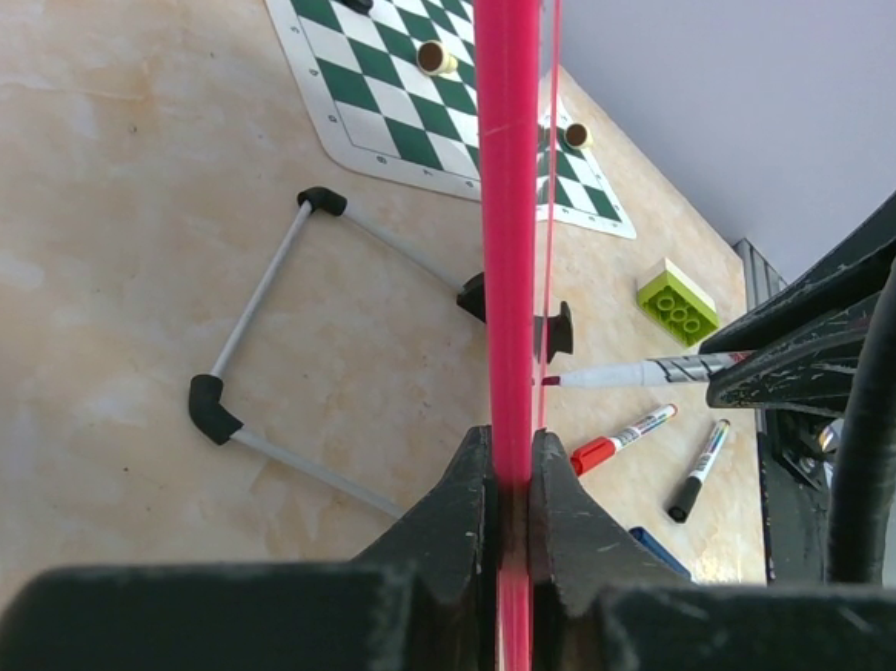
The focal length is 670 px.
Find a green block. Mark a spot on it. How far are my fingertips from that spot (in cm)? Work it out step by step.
Where the fingertips would meet: pixel (512, 449), depth: about 14.9 cm
Green block: pixel (675, 301), depth: about 54.1 cm
Ahead = object depth - fingertip depth = 54.1 - 14.9 = 39.2 cm
Right of the fingertips: about 13.3 cm
Down from the fingertips: about -6.9 cm
Distance = sqrt(ahead^2 + right^2 + down^2) = sqrt(39.2^2 + 13.3^2 + (-6.9)^2) = 42.0 cm
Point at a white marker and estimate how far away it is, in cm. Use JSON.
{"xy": [689, 369], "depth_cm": 23.5}
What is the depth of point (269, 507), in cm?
23.0
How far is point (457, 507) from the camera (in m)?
0.100
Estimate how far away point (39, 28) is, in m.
0.270
